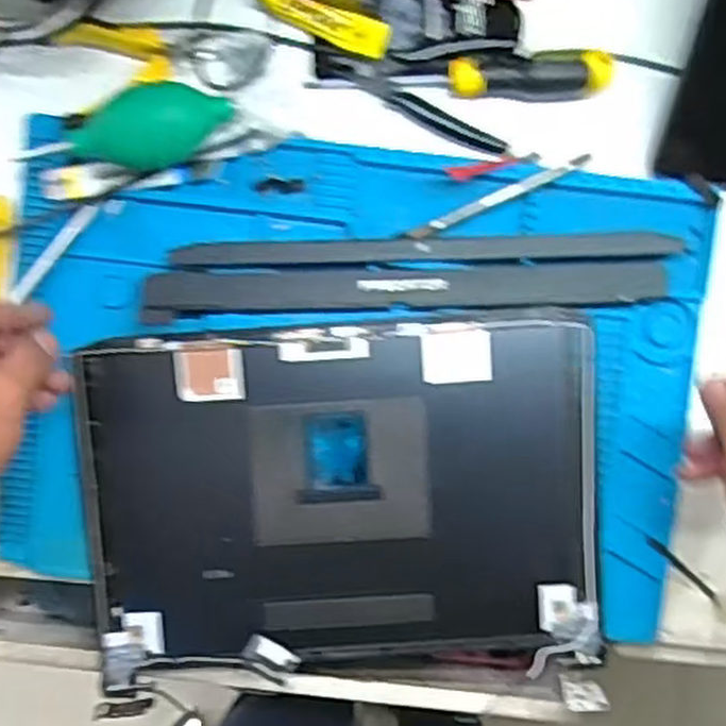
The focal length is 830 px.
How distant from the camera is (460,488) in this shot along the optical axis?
0.58m

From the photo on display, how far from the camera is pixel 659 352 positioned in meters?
0.60

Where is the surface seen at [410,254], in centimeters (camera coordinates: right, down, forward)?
(3.2, -7.1, 59.2)

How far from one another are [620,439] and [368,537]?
0.19m

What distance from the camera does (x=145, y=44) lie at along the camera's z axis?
59.0 centimetres

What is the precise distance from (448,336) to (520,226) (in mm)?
88

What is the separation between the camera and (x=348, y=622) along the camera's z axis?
57.8 cm

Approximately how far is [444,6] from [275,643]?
45.9 centimetres

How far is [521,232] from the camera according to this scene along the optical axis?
0.59 m

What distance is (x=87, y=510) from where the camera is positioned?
1.882 ft

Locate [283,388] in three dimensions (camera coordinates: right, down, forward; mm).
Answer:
(-56, 19, 583)

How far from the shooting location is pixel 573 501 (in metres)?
0.58

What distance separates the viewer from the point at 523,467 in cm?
58.4

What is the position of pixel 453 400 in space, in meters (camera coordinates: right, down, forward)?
(0.063, 0.028, 0.585)

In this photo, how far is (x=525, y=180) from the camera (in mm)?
595

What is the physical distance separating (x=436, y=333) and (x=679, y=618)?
271mm

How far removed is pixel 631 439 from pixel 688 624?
0.14 metres

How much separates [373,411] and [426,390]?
4.0cm
